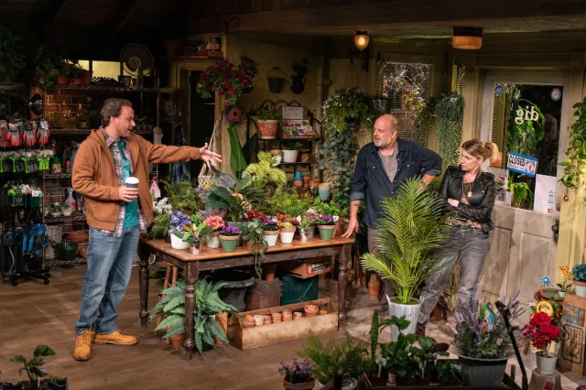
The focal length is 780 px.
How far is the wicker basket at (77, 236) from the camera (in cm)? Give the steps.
Edges: (63, 237), (88, 235)
Real size: about 29.3 cm
Size in the image = sqrt((88 - 63)^2 + (237 - 235)^2) = 25 px
Distance from the camera = focal length * real size / size in the image = 780 * 29.3 / 25 = 914.2 cm
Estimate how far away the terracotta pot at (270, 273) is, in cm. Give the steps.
Edges: (269, 263), (269, 281)
Real size: about 15.7 cm
Size in the image = 281 - 263 = 18 px
Distance from the camera = focal length * real size / size in the image = 780 * 15.7 / 18 = 680.3 cm
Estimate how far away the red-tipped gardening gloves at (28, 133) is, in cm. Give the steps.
Edges: (29, 120), (28, 146)
Real size: about 27.3 cm
Size in the image = sqrt((29 - 28)^2 + (146 - 120)^2) = 26 px
Distance from the camera = focal length * real size / size in the image = 780 * 27.3 / 26 = 819.0 cm
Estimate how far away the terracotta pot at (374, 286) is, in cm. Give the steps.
Edges: (374, 274), (373, 299)
Real size: about 25.5 cm
Size in the image = sqrt((374 - 373)^2 + (299 - 274)^2) = 25 px
Distance from the camera = focal length * real size / size in the image = 780 * 25.5 / 25 = 795.6 cm
